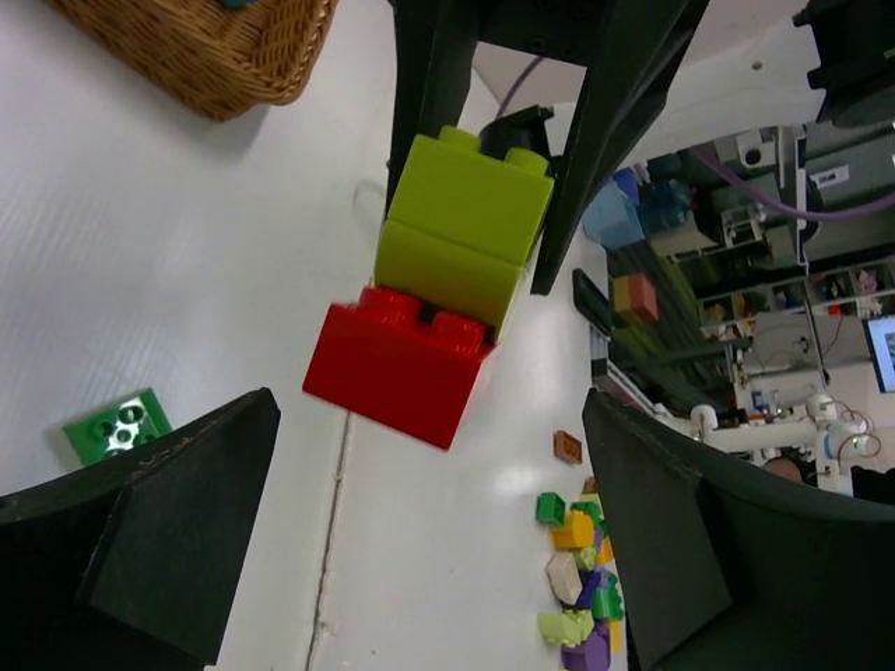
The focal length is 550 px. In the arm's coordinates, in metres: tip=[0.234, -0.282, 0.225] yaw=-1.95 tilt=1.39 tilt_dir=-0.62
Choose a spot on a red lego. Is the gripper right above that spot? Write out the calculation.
Red lego: at (400, 369)
Spot straight below the gripper: (87, 478)
Gap right in the image ≈ -0.039 m (as if seen from straight overhead; perspective puts the point's pixel right of the landing spot)
Gap up in the image ≈ -0.006 m (as if seen from straight overhead; perspective puts the point's pixel above the landing spot)
Image right, in the arm's axes = (cos(yaw), sin(yaw)) = (cos(-1.95), sin(-1.95)) = (-0.370, -0.929)
Image up, in the arm's axes = (-sin(yaw), cos(yaw)) = (0.929, -0.370)
Move = gap right × image right + gap up × image up = -0.039 × (-0.370, -0.929) + (-0.006) × (0.929, -0.370) = (0.009, 0.038) m
Goal = tip + move = (0.234, -0.282) + (0.009, 0.038) = (0.243, -0.244) m
Length of the move = √(0.009² + 0.038²) = 0.039 m
Lined up (within 0.02 m)? 0.039 ≥ 0.02, so no
